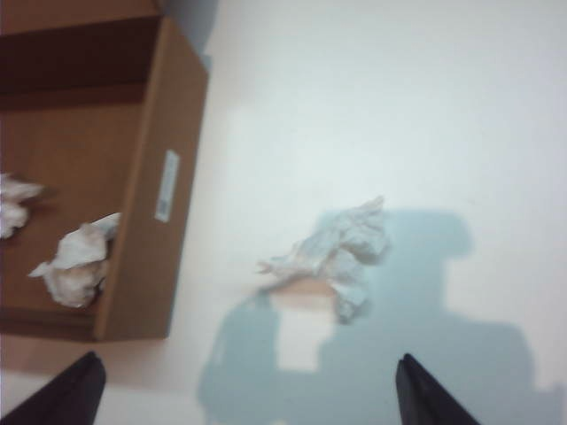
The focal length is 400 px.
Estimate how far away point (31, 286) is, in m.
0.281
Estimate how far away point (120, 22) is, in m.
0.246
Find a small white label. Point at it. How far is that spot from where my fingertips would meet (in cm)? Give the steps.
Where the fingertips would meet: pixel (250, 367), depth: about 9.6 cm
Small white label: pixel (172, 158), depth: about 24.3 cm
Forward = object depth - fingertip depth = 24.3 - 9.6 = 14.7 cm
Right of the fingertips: about -6.1 cm
Down from the fingertips: about -6.9 cm
Total distance = sqrt(forward^2 + right^2 + down^2) = sqrt(14.7^2 + (-6.1)^2 + (-6.9)^2) = 17.3 cm
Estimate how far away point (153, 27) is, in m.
0.247
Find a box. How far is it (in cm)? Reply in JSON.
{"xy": [103, 80], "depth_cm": 30.5}
